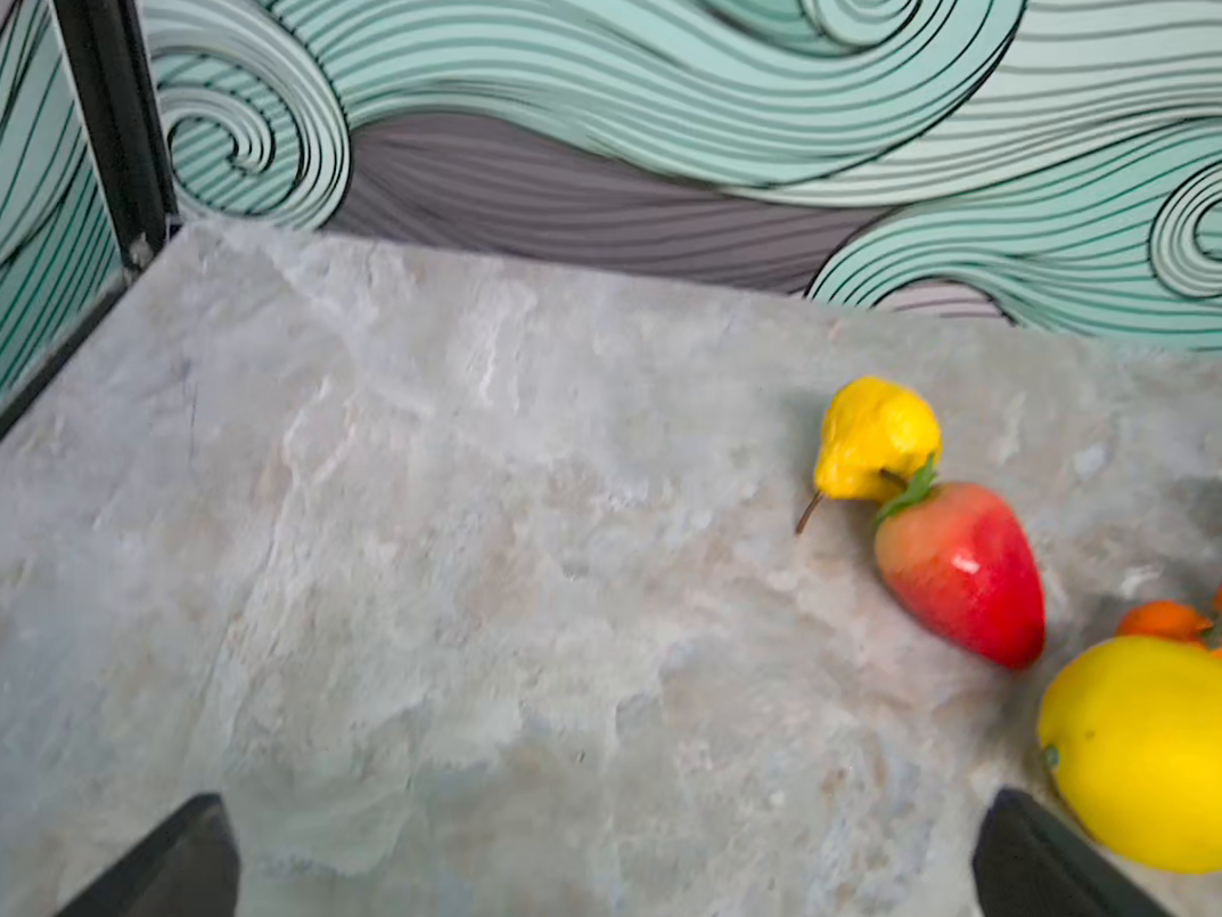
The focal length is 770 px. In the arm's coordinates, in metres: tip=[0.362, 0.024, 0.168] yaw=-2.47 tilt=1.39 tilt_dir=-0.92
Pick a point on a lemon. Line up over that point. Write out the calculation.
Lemon: at (1180, 759)
Spot straight below the gripper: below the image
Gap right in the image ≈ 0.199 m
Gap up in the image ≈ 0.080 m
Image right, in the arm's axes = (cos(yaw), sin(yaw)) = (cos(-2.47), sin(-2.47)) = (-0.783, -0.622)
Image up, in the arm's axes = (-sin(yaw), cos(yaw)) = (0.622, -0.783)
Move = gap right · image right + gap up · image up = 0.199 · (-0.783, -0.622) + 0.080 · (0.622, -0.783) = (-0.106, -0.186) m
Target = tip + move = (0.362, 0.024) + (-0.106, -0.186) = (0.256, -0.162) m
Distance to move = √((-0.106)² + (-0.186)²) = 0.214 m
Already lined up (within 0.02 m)? 0.214 ≥ 0.02, so no
